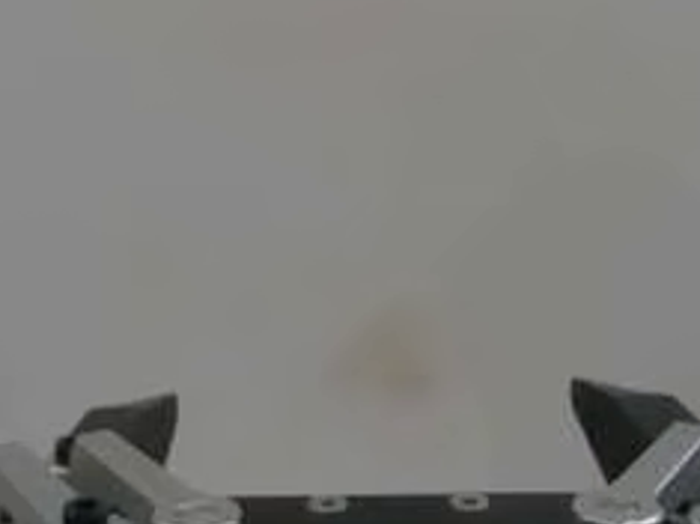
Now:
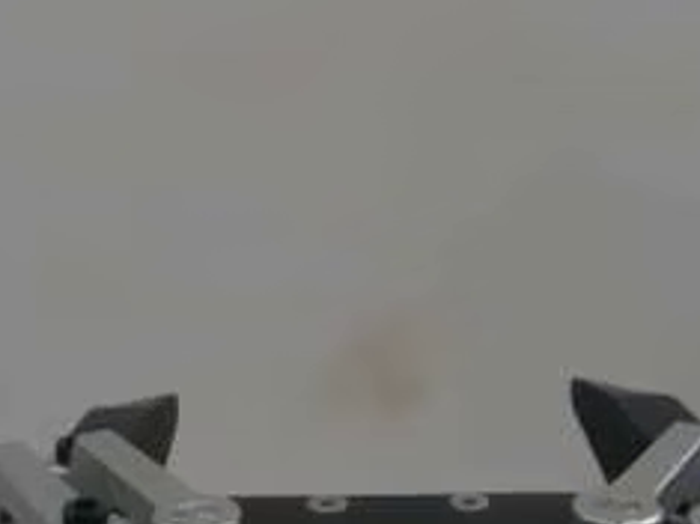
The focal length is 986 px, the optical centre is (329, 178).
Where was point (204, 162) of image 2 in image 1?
[220, 144]
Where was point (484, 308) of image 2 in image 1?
[496, 300]
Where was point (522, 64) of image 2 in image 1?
[544, 55]
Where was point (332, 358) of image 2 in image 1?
[342, 345]
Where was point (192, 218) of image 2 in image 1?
[206, 201]
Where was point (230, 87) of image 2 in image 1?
[249, 70]
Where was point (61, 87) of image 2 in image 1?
[79, 65]
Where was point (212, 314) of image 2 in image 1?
[224, 297]
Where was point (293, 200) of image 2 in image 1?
[308, 186]
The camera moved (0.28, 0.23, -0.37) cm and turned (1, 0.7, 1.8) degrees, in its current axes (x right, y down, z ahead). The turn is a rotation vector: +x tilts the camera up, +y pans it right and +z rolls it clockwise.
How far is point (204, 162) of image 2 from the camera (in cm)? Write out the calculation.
In image 1: (220, 144)
Lens distortion: small
Corrected for the turn = (220, 144) rotated by (-1, -0.7, -1.8) degrees = (207, 165)
Shift in x = 207 - 204 = 3 px, too small to triangulate
Depth by eye ≈ 71.1 cm
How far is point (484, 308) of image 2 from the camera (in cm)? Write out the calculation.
In image 1: (496, 300)
Lens distortion: small
Corrected for the turn = (496, 300) rotated by (-1, -0.7, -1.8) degrees = (488, 312)
Shift in x = 488 - 484 = 4 px, too small to triangulate
Depth by eye ≈ 72.0 cm
